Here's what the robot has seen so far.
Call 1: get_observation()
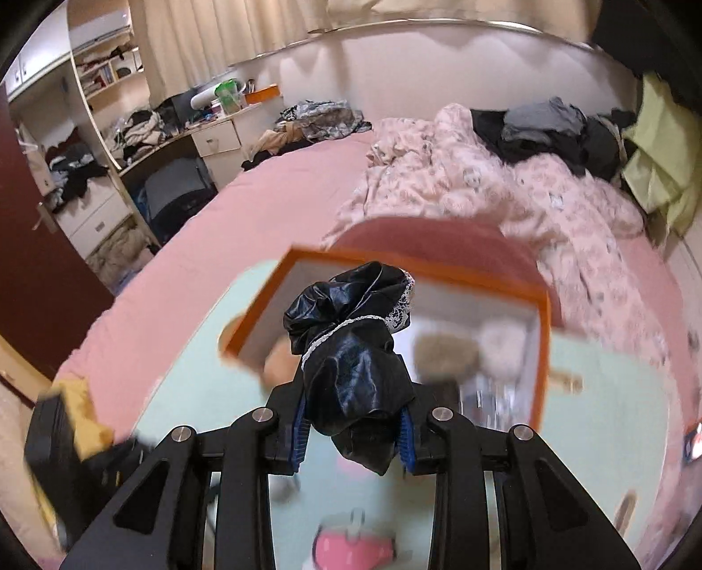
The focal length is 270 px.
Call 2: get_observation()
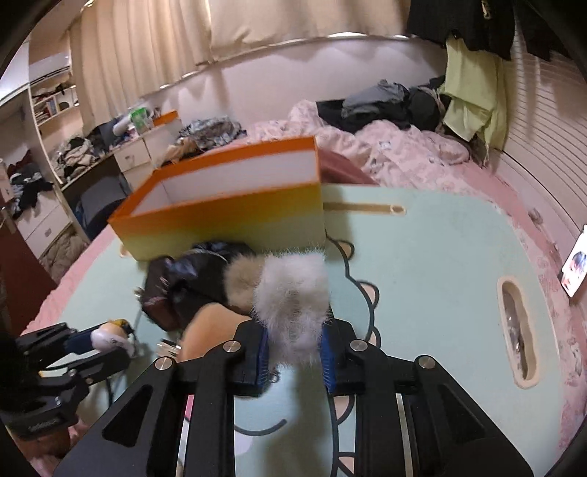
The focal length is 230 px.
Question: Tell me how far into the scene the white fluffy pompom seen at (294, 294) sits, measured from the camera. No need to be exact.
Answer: about 105 millimeters

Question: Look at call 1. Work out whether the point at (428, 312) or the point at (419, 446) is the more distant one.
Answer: the point at (428, 312)

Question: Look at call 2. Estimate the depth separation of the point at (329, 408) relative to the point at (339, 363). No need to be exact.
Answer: about 37 millimeters

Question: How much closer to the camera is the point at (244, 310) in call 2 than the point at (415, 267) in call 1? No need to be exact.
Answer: 90 millimeters

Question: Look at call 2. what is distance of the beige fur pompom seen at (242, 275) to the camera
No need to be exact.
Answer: about 150 millimeters

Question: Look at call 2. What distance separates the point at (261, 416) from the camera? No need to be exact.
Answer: about 104 millimeters

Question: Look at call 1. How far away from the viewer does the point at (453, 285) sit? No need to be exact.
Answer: about 215 millimeters

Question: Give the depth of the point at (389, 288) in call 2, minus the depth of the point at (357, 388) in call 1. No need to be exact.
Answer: 78 millimeters

